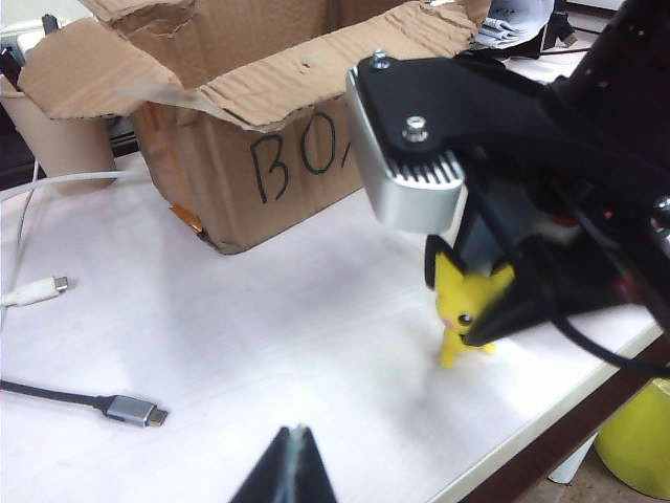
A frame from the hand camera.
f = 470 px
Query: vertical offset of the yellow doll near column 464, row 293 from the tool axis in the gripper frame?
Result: 4.3 cm down
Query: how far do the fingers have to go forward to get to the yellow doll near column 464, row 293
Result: about 11.7 cm
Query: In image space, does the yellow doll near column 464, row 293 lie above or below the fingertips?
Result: above
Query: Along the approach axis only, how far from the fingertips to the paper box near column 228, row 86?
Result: about 17.9 cm
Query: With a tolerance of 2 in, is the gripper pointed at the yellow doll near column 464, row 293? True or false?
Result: false
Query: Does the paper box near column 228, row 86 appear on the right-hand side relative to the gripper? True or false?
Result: false
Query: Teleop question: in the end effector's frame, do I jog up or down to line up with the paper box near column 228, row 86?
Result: up
